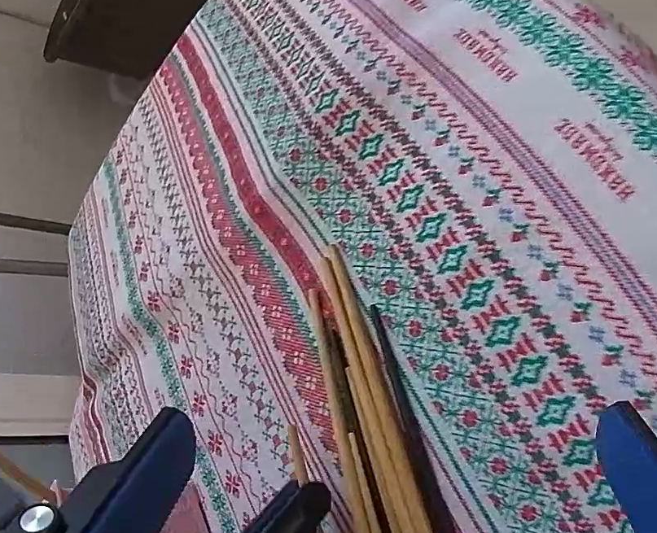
Query: quick q: the point at (373,526) under 0.1 m from the cam?
Result: no
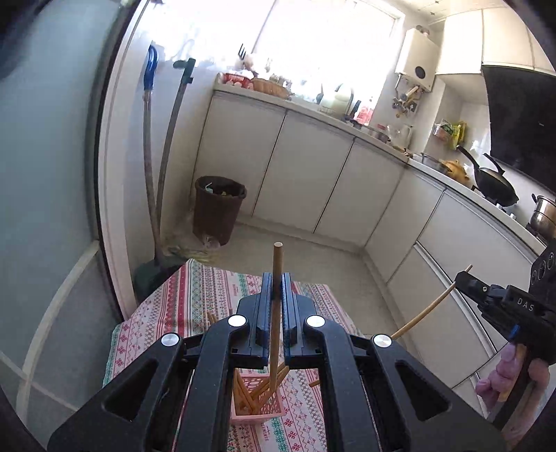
Query: quick q: the point at (252,62) under 0.6 m from the cam?
Result: no
